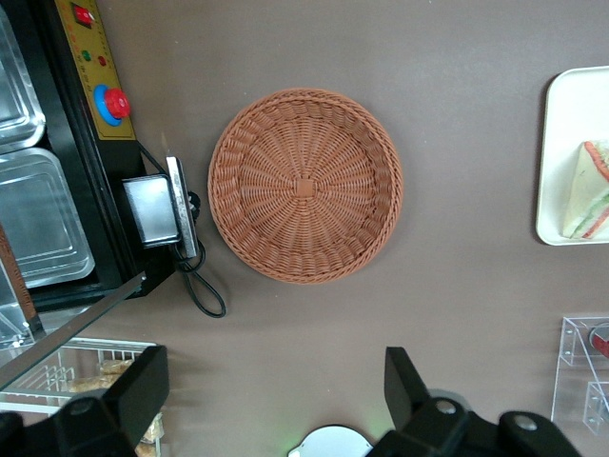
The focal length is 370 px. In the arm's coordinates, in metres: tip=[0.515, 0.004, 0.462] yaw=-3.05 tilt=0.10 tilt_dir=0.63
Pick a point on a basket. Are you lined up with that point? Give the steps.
Basket: pixel (304, 186)
Spot straight below the gripper: (320, 206)
Offset right in the picture ≈ -0.025 m
Offset up in the picture ≈ 0.033 m
Picture right, in the arm's axes = (cos(yaw), sin(yaw)) = (cos(-3.05), sin(-3.05)) = (-0.996, -0.091)
Picture up, in the arm's axes = (-sin(yaw), cos(yaw)) = (0.091, -0.996)
Move = offset right × picture right + offset up × picture up = -0.025 × (-0.996, -0.091) + 0.033 × (0.091, -0.996) = (0.028, -0.031) m
Goal = tip + move = (0.515, 0.004) + (0.028, -0.031) = (0.543, -0.027) m
Distance to move = √(0.028² + (-0.031)²) = 0.042 m
Lined up (within 0.02 m)? 0.042 ≥ 0.02, so no
